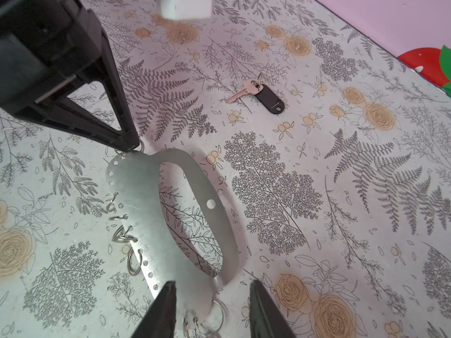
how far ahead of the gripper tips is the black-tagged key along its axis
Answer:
218 mm.
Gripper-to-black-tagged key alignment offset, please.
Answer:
Right by 73 mm; up by 50 mm.
